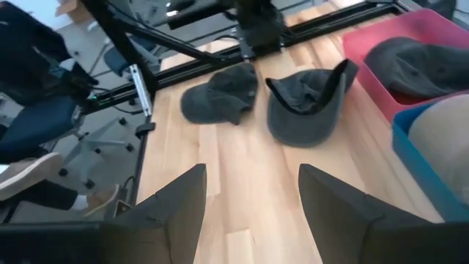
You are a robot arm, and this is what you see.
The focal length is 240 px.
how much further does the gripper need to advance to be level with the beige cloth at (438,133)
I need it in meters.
0.234 m

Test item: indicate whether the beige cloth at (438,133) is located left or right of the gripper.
Right

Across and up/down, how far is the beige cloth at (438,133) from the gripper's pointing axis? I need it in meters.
Right by 0.298 m, down by 0.067 m

